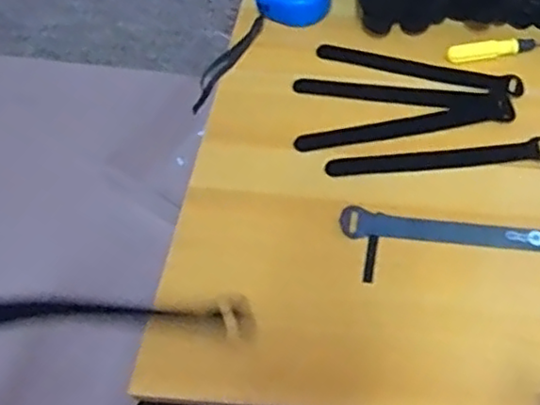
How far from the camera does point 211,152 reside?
590 mm

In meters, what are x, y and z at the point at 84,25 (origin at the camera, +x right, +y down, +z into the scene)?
(-0.346, -0.344, 1.371)

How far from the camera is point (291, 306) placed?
0.521 meters

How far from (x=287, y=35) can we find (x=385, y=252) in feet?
0.816

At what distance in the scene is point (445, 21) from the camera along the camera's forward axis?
0.646m

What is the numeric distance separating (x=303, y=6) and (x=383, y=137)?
16.1 cm

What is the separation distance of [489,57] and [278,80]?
200mm

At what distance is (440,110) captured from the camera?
58.3 cm

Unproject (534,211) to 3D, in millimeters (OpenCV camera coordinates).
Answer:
(217, 8, 527)

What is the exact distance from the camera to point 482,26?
63.5 cm

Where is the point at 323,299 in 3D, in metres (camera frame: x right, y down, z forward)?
(0.043, 0.072, 0.520)

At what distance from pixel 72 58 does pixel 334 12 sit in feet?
2.693

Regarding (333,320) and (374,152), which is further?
(374,152)

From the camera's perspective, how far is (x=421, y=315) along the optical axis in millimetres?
501

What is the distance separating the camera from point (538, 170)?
0.542 metres

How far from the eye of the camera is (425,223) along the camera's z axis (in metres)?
0.540

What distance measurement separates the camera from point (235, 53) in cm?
65.8

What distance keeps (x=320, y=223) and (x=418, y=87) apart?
0.168 metres

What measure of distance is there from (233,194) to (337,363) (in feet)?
0.525
